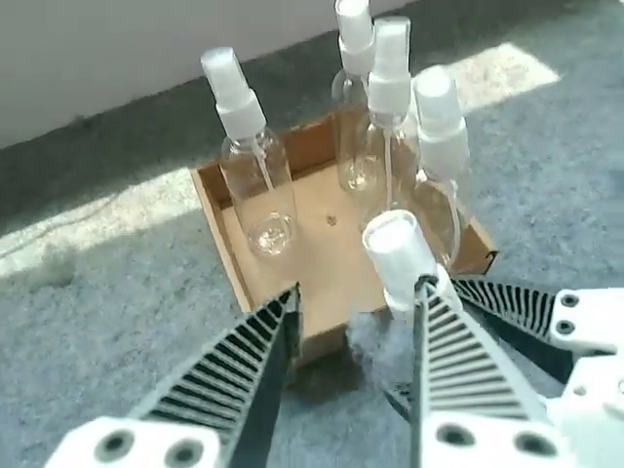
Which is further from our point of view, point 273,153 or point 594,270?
point 594,270

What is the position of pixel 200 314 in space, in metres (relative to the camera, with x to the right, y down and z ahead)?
(-0.076, 0.056, 0.301)

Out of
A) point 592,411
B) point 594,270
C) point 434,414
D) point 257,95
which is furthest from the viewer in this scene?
point 257,95

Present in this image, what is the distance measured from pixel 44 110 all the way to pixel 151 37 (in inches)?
4.78

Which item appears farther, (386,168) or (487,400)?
(386,168)

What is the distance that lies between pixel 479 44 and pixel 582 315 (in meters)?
0.368

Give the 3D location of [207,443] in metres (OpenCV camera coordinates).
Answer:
(-0.017, 0.035, 0.074)

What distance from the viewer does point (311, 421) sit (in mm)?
255

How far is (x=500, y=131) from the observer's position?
1.201 feet

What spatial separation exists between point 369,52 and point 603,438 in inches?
8.02

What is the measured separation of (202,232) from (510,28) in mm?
363

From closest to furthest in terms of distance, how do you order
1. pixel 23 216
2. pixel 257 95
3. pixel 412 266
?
pixel 412 266 → pixel 23 216 → pixel 257 95

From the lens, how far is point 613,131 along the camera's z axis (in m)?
0.354

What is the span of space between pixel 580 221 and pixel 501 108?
0.124 m

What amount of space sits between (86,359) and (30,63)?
260mm

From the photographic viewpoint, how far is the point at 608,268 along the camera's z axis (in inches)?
11.40

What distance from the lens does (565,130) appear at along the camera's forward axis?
36.0cm

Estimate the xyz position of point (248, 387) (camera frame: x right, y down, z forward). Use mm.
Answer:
(-13, 33, 94)

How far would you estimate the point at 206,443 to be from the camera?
0.242ft

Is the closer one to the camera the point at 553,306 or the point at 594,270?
the point at 553,306

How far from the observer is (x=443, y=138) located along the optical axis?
0.655ft

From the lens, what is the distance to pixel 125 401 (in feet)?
0.896

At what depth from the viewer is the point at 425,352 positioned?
0.105 m
